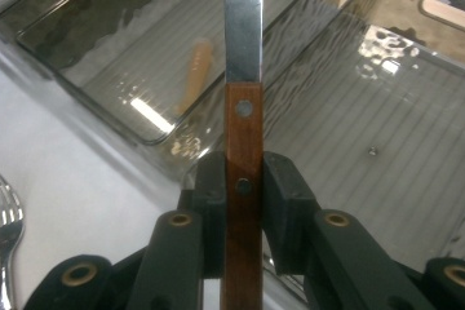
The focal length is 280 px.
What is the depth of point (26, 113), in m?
0.274
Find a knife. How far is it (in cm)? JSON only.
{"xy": [243, 129], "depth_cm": 8.7}
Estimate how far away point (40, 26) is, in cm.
21.7
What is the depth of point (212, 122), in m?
0.203
